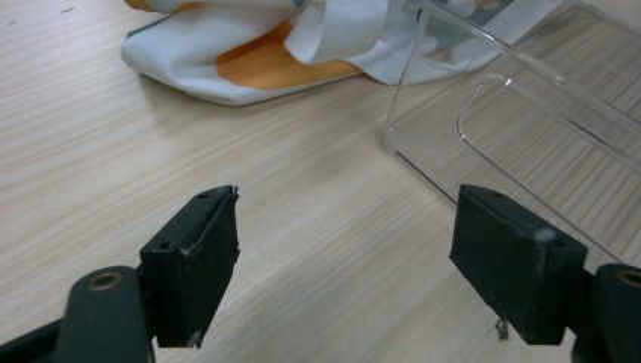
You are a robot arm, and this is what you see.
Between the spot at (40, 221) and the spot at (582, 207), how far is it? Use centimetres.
25.4 centimetres.
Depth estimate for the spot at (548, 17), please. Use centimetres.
27.2 centimetres.
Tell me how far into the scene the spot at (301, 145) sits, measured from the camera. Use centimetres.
17.3 centimetres.
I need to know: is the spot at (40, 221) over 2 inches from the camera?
Yes.
